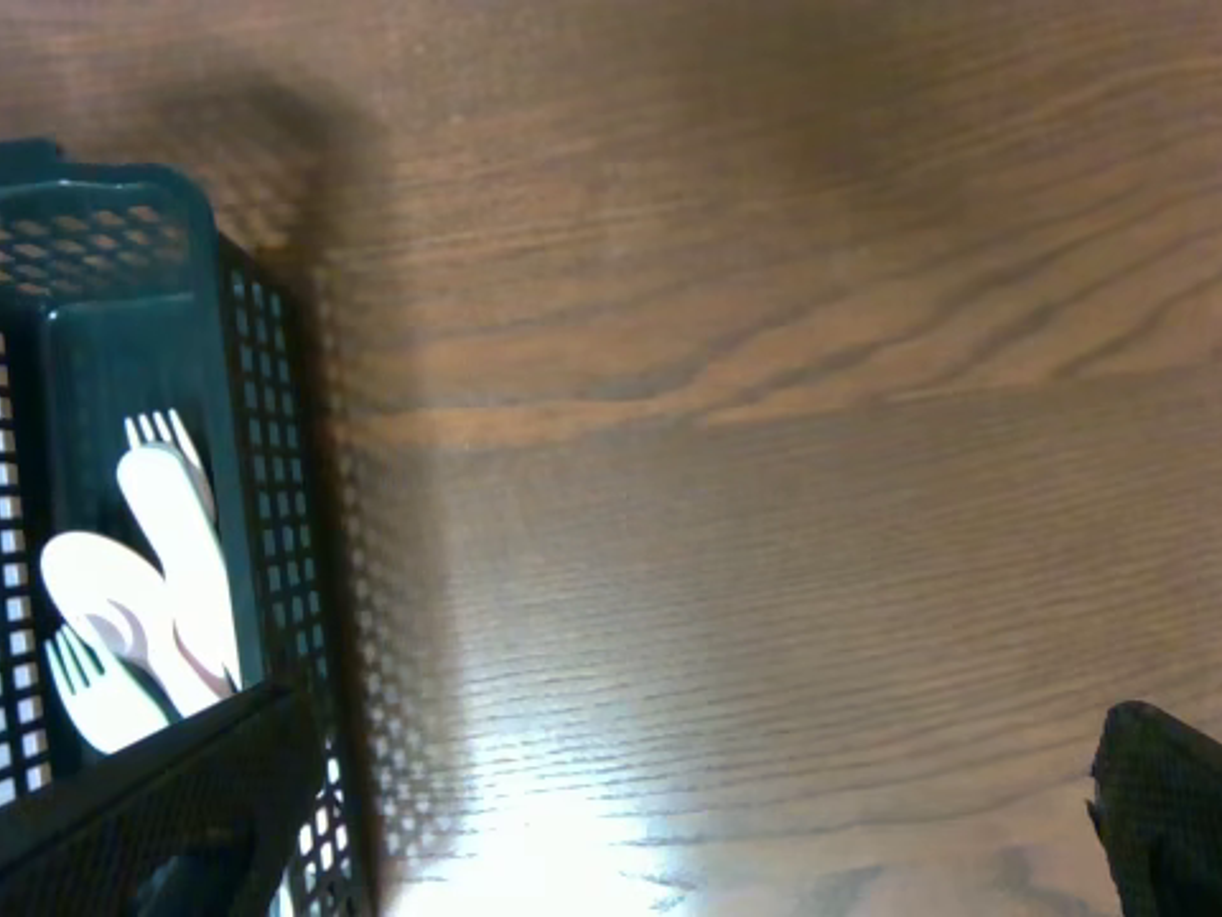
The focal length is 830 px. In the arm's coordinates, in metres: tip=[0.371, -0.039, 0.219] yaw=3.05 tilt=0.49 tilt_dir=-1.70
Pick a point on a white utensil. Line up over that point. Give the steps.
White utensil: at (115, 714)
Spot straight below the gripper: (691, 582)
Gap right in the image ≈ -0.204 m
Gap up in the image ≈ -0.047 m
Image right, in the arm's axes = (cos(yaw), sin(yaw)) = (cos(3.05), sin(3.05)) = (-0.996, 0.091)
Image up, in the arm's axes = (-sin(yaw), cos(yaw)) = (-0.091, -0.996)
Move = gap right × image right + gap up × image up = -0.204 × (-0.996, 0.091) + (-0.047) × (-0.091, -0.996) = (0.207, 0.028) m
Target = tip + move = (0.371, -0.039) + (0.207, 0.028) = (0.578, -0.011) m
Distance to move = √(0.207² + 0.028²) = 0.209 m
Lined up before the move (within 0.02 m)? 0.209 ≥ 0.02, so no
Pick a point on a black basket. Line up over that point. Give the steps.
Black basket: at (87, 314)
Spot straight below the gripper: (691, 582)
Gap right in the image ≈ -0.236 m
Gap up in the image ≈ 0.101 m
Image right, in the arm's axes = (cos(yaw), sin(yaw)) = (cos(3.05), sin(3.05)) = (-0.996, 0.091)
Image up, in the arm's axes = (-sin(yaw), cos(yaw)) = (-0.091, -0.996)
Move = gap right × image right + gap up × image up = -0.236 × (-0.996, 0.091) + 0.101 × (-0.091, -0.996) = (0.226, -0.122) m
Target = tip + move = (0.371, -0.039) + (0.226, -0.122) = (0.597, -0.161) m
Distance to move = √(0.226² + (-0.122)²) = 0.257 m
Lined up before the move (within 0.02 m)? 0.257 ≥ 0.02, so no
